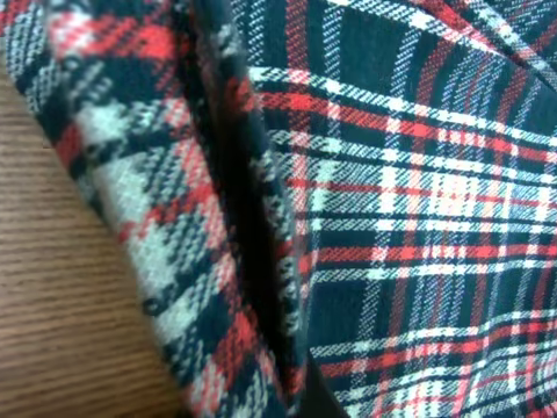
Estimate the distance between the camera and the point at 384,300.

0.119 metres

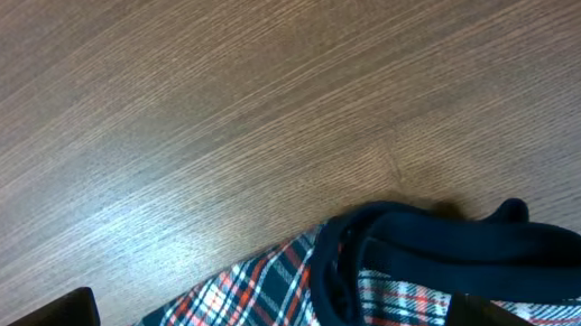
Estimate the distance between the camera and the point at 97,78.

0.300 metres

